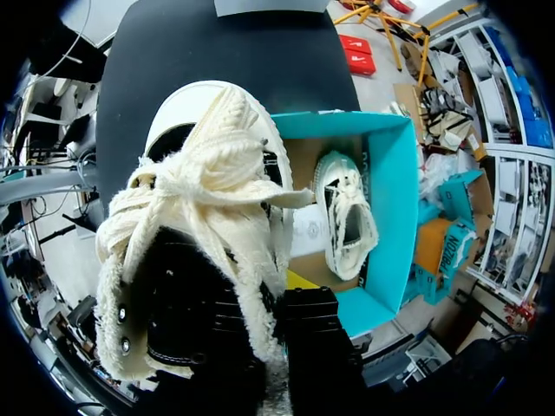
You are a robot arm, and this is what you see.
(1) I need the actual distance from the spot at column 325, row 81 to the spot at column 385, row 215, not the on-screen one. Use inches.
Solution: 12.5
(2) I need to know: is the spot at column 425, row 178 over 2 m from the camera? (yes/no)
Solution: no
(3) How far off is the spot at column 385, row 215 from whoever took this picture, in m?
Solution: 0.331
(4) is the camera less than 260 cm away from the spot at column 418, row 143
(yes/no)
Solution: yes
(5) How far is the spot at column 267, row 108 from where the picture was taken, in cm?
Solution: 33.3
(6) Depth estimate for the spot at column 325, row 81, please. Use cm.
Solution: 33.3
